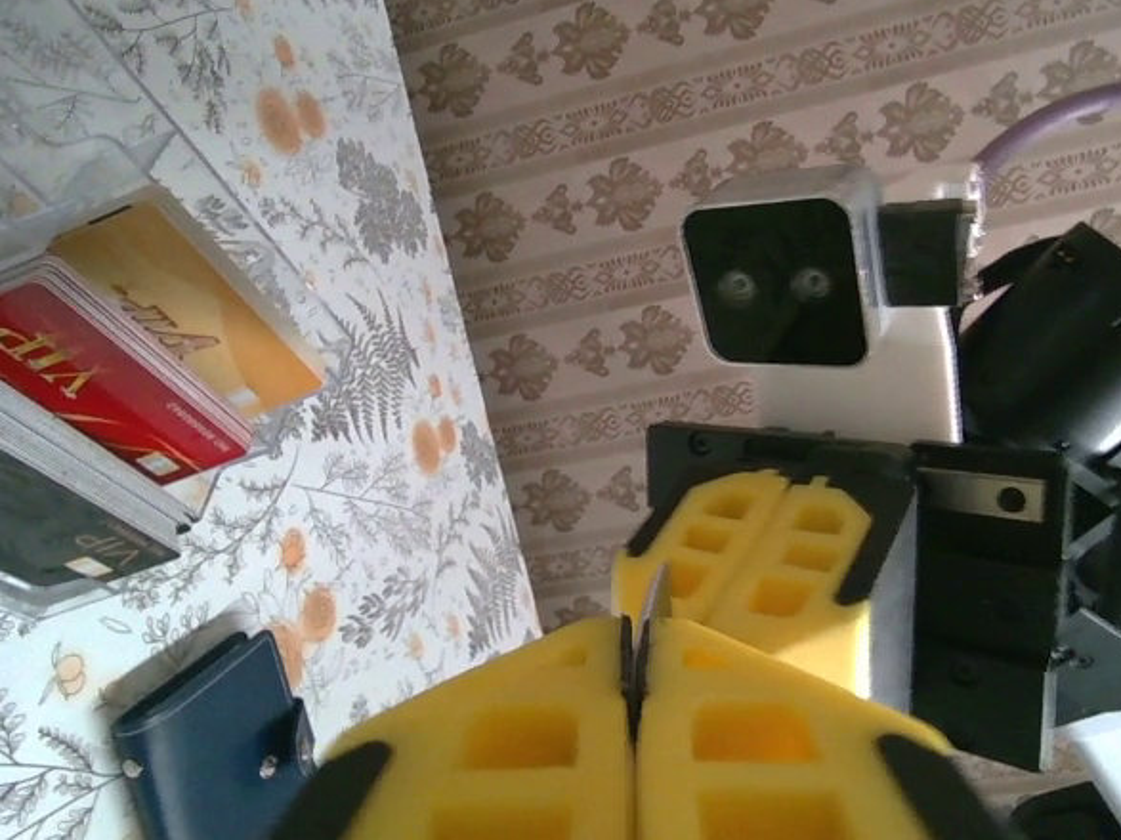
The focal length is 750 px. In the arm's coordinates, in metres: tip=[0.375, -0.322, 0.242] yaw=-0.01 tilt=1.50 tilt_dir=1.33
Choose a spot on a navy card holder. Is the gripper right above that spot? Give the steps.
Navy card holder: at (212, 758)
Going straight down, the gripper lands: left of the image
Error right in the image ~ 0.153 m
Error up in the image ~ 0.077 m
Image right, in the arm's axes = (cos(yaw), sin(yaw)) = (cos(-0.01), sin(-0.01)) = (1.000, -0.010)
Image up, in the arm's axes = (-sin(yaw), cos(yaw)) = (0.010, 1.000)
Move = error right * image right + error up * image up = 0.153 * (1.000, -0.010) + 0.077 * (0.010, 1.000) = (0.154, 0.075) m
Target = tip + move = (0.375, -0.322) + (0.154, 0.075) = (0.529, -0.247) m
Distance to move = sqrt(0.154**2 + 0.075**2) = 0.171 m
Lined up (within 0.02 m)? 0.171 >= 0.02, so no
